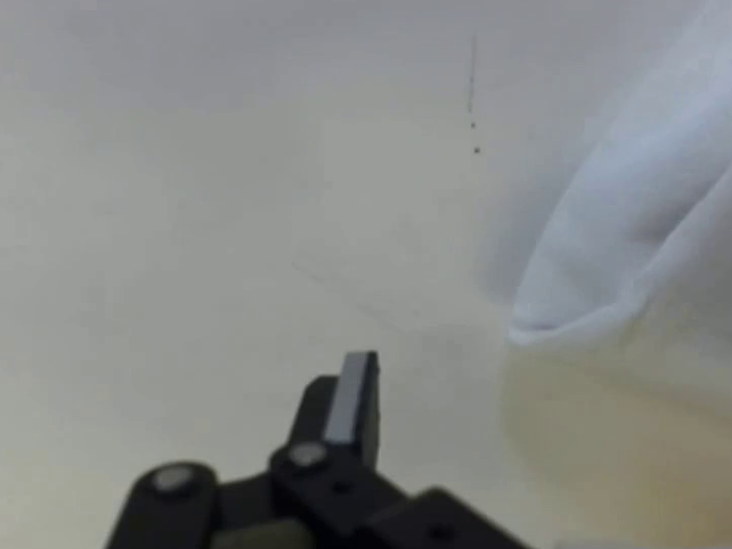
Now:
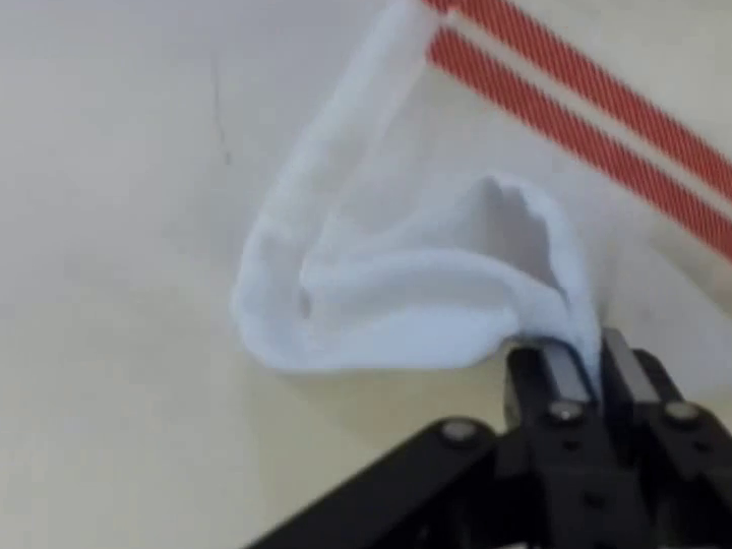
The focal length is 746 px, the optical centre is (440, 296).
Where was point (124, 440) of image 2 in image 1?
hidden
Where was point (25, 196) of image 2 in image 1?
[258, 198]
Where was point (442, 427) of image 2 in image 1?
on the gripper
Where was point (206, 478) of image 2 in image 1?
hidden
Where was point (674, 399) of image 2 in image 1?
on the gripper
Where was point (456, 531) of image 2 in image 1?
on the gripper
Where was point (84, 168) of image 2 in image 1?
[320, 169]
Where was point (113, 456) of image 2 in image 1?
hidden
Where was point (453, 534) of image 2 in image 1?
on the gripper
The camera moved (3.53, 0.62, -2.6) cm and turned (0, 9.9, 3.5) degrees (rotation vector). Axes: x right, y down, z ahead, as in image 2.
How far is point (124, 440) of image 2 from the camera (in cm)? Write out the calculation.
Match in image 1: hidden, so can't triangulate
Estimated depth ≈ 25.0 cm
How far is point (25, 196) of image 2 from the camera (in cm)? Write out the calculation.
Match in image 1: (258, 198)
Lens distortion: small
Corrected for the turn = (258, 198) rotated by (0, -9.9, -3.5) degrees = (108, 208)
Parallax in x = 108 - 25 = 83 px
Pixels from centre = 108 - 440 = -332 px
Depth = (focal length × move right - pixels from centre × move ahead) / parallax = (746 × 3.53 - (-332) × (-2.6)) / 83 = (2633.38 - 863.2) / 83 = 1770.18 / 83 = 21.3 cm
